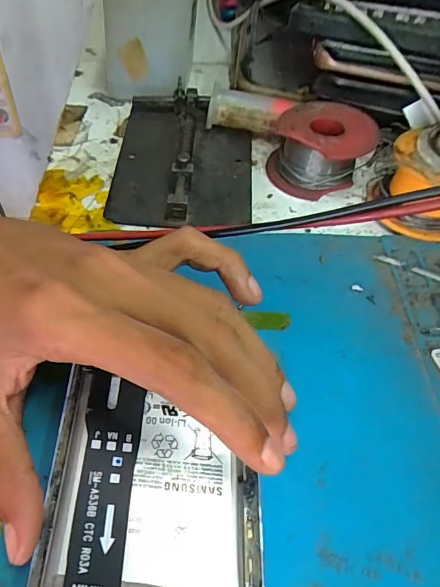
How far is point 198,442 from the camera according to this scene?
0.138 m

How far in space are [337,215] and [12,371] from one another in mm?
127

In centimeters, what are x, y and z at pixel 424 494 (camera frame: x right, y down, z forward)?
(7.2, 7.5, 15.0)

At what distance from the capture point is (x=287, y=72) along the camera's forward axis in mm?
305

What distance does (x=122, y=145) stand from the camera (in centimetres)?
26.9

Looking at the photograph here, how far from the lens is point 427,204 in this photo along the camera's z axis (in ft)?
0.510

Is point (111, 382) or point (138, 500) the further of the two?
point (111, 382)

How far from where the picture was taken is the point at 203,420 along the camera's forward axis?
0.110 metres

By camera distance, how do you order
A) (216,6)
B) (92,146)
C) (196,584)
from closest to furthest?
(196,584) → (92,146) → (216,6)

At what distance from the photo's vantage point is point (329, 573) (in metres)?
0.124

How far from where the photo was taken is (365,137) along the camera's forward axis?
24.8 cm

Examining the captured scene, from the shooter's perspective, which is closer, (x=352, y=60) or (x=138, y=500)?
(x=138, y=500)

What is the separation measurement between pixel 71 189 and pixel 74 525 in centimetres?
19.0

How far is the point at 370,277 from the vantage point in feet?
0.714

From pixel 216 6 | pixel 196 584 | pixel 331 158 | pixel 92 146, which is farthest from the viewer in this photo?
pixel 216 6

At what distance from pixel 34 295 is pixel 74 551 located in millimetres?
80

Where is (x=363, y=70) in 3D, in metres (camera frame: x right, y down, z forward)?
(0.071, -0.114, 0.268)

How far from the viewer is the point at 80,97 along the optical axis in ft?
1.000

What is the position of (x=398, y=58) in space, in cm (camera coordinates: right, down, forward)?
(9.0, -11.9, 27.4)

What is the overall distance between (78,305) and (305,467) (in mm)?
101

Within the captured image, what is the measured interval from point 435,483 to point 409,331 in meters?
0.069

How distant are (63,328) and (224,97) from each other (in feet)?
0.682
